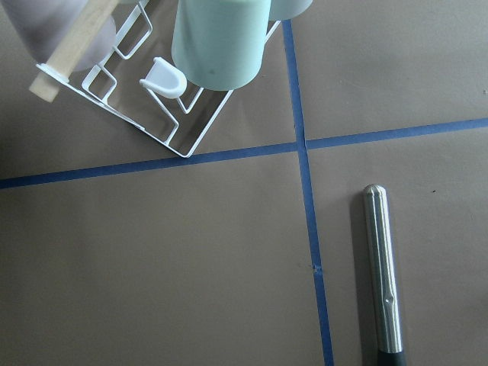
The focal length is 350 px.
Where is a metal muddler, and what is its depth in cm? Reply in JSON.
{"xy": [389, 328], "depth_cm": 36.2}
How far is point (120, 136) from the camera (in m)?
0.372
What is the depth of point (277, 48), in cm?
37.5
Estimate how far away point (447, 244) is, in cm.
38.2
